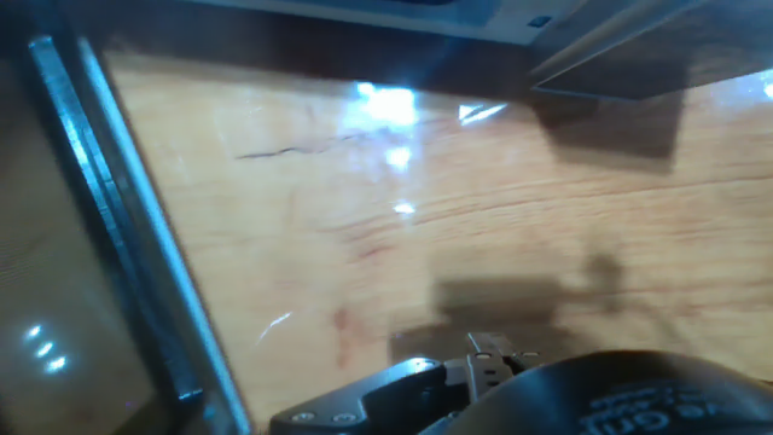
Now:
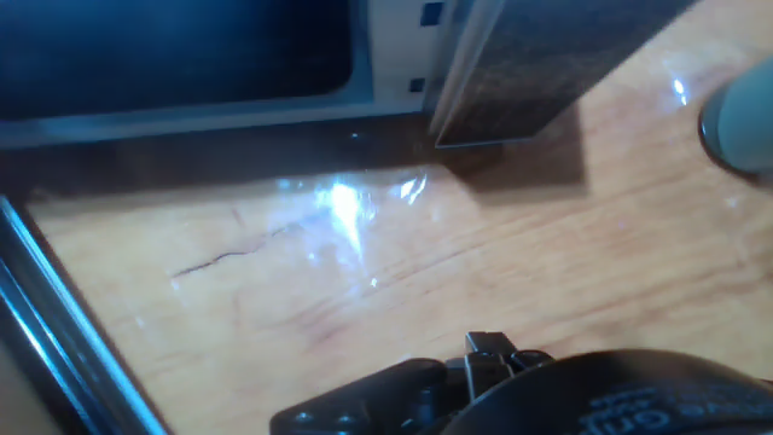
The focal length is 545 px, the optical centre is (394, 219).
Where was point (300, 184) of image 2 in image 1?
[381, 93]
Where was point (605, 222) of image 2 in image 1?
[677, 207]
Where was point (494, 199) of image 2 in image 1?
[572, 156]
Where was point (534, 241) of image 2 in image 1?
[600, 208]
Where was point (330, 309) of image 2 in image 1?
[381, 227]
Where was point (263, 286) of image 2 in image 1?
[321, 189]
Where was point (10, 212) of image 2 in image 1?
[88, 55]
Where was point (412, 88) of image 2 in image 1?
[532, 23]
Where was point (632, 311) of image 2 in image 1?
[675, 299]
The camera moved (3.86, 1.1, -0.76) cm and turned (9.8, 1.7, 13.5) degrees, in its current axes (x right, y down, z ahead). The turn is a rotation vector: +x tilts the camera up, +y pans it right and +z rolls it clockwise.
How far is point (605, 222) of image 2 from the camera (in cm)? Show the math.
Same point in image 1: (677, 207)
Lens distortion: small
Without the rotation = (677, 207) rotated by (-9.8, -1.7, -13.5) degrees = (657, 236)
Parallax in x = 657 - 605 = 52 px
Pixels from centre = 657 - 394 = 263 px
Depth = (focal length * move right - pixels from centre * move ahead) / parallax = (545 * 3.86 - 263 * (-0.76)) / 52 = (2103.7 - (-199.88)) / 52 = 2303.58 / 52 = 44.3 cm
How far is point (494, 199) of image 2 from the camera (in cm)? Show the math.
Same point in image 1: (572, 156)
Lens distortion: small
Without the rotation = (572, 156) rotated by (-9.8, -1.7, -13.5) degrees = (544, 212)
Parallax in x = 544 - 494 = 50 px
Pixels from centre = 544 - 394 = 150 px
Depth = (focal length * move right - pixels from centre * move ahead) / parallax = (545 * 3.86 - 150 * (-0.76)) / 50 = (2103.7 - (-114)) / 50 = 2217.7 / 50 = 44.4 cm
